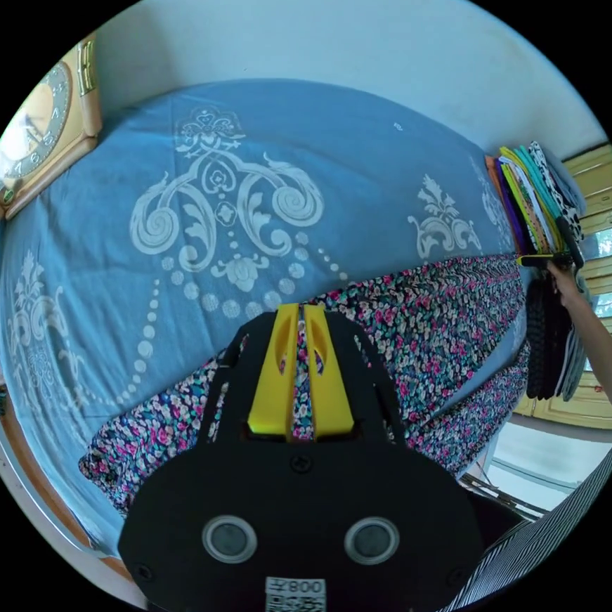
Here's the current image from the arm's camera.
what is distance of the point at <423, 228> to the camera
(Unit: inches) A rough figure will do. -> around 12 in
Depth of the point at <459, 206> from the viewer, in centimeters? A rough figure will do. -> around 35 cm
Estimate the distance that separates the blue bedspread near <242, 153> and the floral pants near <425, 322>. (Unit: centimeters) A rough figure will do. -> around 36 cm
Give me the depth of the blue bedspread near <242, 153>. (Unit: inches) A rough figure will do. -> around 9 in
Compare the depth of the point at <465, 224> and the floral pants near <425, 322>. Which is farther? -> the point at <465, 224>
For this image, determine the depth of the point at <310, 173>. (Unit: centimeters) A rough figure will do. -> around 25 cm
